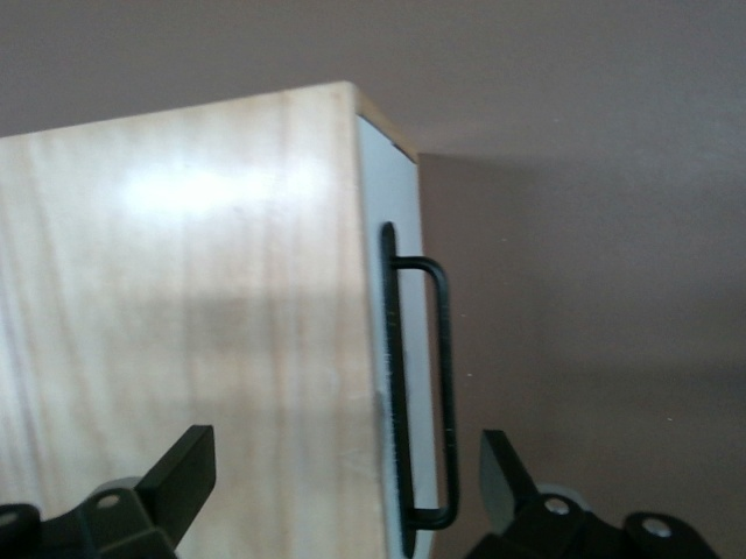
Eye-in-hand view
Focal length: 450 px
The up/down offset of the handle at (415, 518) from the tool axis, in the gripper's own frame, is 3.1 inches down.
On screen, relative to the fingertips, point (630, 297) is higher.
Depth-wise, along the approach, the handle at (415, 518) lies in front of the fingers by 3.3 inches.
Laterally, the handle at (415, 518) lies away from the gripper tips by 1.3 inches right.
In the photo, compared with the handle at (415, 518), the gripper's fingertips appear higher.
